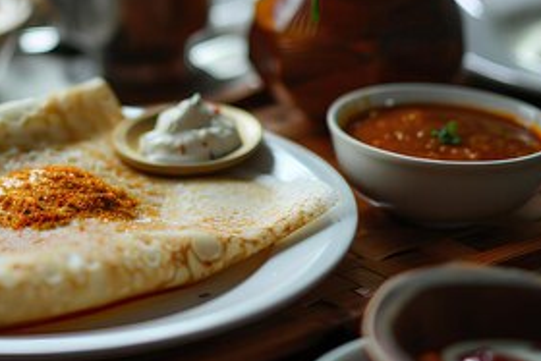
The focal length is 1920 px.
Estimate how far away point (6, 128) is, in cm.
90.0
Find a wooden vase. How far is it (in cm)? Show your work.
Position in the image: (354, 33)
Edge pixels: (250, 49), (460, 20)
Apparent size = sqrt((460 - 250)^2 + (49 - 20)^2) = 212 px
Actual size ≈ 10.7 cm
Distance from the camera = focal length * actual size / apparent size = 1920 * 10.7 / 212 = 96.9 cm
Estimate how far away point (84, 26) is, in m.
1.063
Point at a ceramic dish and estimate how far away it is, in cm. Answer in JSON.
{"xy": [113, 321], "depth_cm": 77.2}
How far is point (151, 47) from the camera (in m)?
1.050
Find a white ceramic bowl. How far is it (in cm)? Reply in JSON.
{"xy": [441, 176], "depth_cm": 83.8}
